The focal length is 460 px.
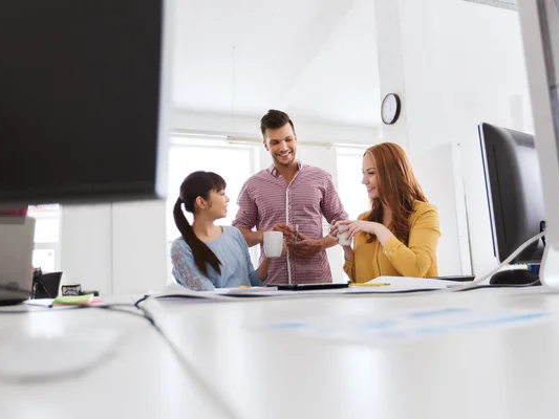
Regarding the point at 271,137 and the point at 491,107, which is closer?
the point at 271,137

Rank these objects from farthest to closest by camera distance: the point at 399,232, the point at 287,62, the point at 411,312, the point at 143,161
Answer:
the point at 287,62 → the point at 399,232 → the point at 411,312 → the point at 143,161

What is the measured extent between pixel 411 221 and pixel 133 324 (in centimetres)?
129

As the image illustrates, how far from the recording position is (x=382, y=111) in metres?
2.92

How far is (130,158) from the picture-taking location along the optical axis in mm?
328

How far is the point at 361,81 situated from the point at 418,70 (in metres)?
1.83

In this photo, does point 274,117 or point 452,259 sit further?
point 452,259

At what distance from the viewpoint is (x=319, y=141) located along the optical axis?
5.50 meters

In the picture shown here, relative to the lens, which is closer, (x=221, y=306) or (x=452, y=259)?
(x=221, y=306)

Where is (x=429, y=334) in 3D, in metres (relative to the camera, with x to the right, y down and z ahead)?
(0.09, 0.08, 0.27)

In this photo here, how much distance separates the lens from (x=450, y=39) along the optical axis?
3.00 metres

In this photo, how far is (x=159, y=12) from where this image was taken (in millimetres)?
329

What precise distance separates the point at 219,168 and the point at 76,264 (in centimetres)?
230

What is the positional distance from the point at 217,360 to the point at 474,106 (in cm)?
320

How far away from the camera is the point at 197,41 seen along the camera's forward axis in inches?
146

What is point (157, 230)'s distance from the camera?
418cm

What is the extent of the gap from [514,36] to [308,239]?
2.64 meters

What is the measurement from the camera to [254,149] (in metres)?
5.83

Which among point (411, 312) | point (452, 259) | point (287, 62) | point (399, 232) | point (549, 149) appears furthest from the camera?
point (287, 62)

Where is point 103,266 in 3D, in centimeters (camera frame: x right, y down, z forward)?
(-156, 51, 407)

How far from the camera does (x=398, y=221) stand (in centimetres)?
158

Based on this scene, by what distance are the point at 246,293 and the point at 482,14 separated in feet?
10.7

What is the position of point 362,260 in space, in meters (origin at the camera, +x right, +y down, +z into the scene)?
(0.30, 0.18, 1.63)
